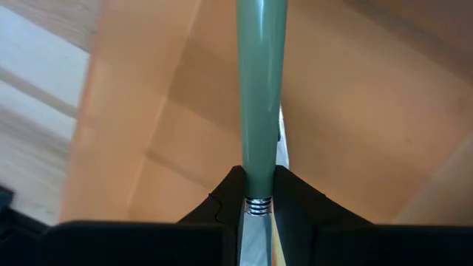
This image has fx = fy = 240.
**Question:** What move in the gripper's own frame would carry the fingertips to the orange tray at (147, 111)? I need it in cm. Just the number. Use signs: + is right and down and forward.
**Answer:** [-6.5, -1.8, 4.5]

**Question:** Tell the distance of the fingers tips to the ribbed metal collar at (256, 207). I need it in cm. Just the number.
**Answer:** 1.7

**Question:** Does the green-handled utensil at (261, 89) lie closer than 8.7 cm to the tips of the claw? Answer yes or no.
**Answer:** yes

